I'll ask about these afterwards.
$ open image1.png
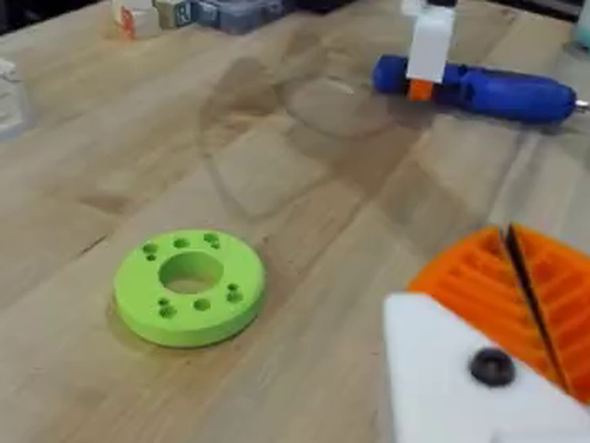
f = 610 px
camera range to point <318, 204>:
47.2 cm.
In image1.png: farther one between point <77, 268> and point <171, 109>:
Point <171, 109>.
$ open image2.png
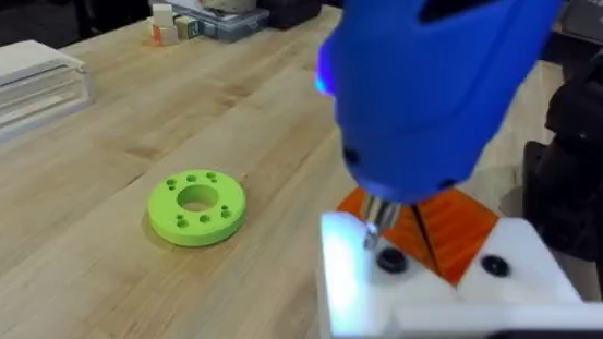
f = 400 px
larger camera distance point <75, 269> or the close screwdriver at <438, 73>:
Point <75, 269>.
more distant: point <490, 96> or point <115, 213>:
Point <115, 213>.
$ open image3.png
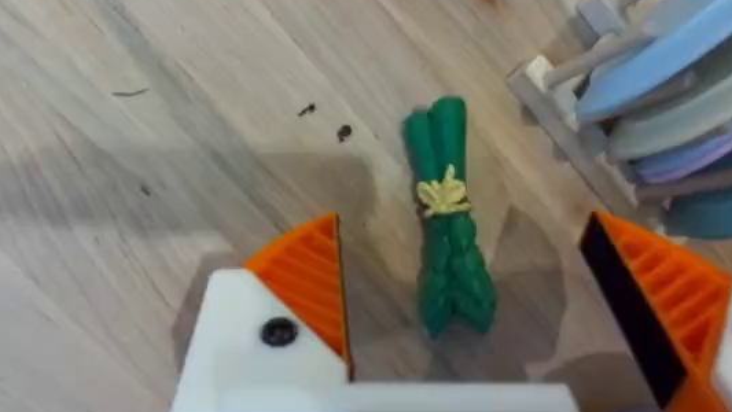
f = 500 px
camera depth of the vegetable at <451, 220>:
21.4 cm.
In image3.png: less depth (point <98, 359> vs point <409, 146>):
Point <98, 359>.
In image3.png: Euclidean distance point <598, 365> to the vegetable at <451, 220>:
12.0 cm.
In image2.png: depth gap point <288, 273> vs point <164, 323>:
4.7 cm.
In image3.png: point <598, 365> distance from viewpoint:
25.9 cm.
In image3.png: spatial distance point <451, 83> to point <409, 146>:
4.2 cm.
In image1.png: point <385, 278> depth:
41.1 cm.
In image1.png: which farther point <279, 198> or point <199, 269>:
Point <279, 198>.
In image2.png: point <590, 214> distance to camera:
40.6 cm.
